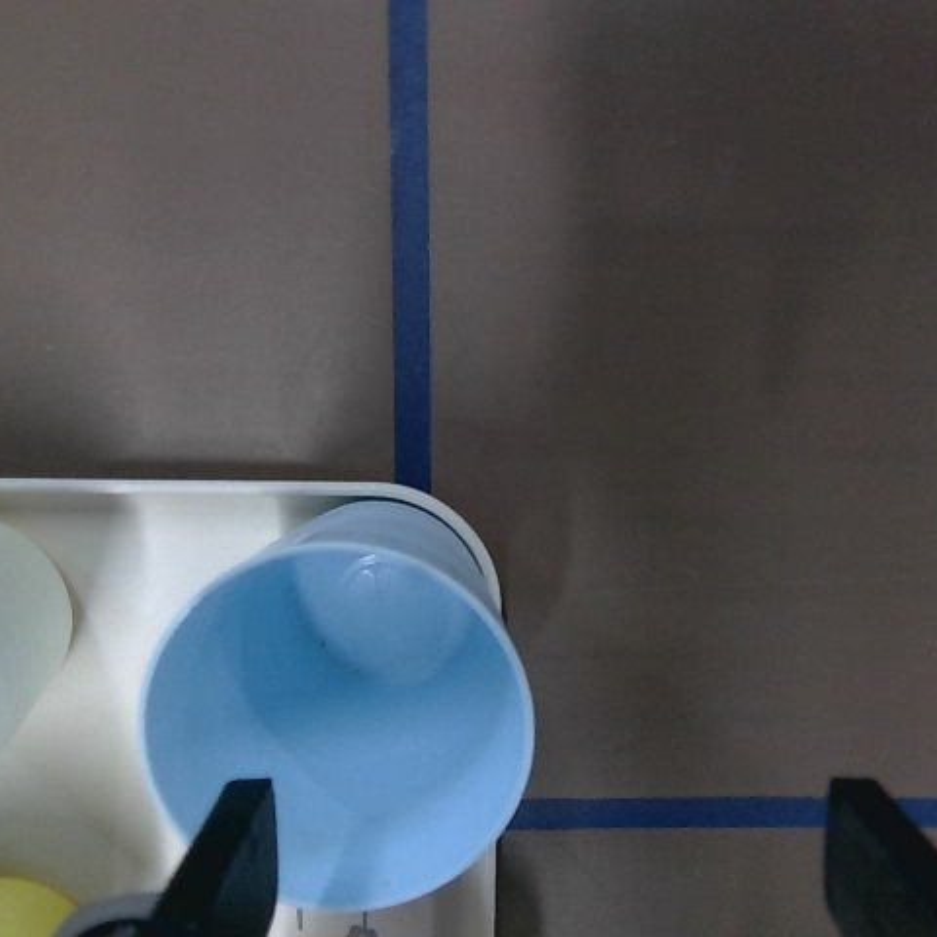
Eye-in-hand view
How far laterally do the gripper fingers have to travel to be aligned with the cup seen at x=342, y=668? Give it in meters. 0.055 m to the left.
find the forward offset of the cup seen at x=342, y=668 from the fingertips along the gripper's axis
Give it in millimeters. 96 mm.
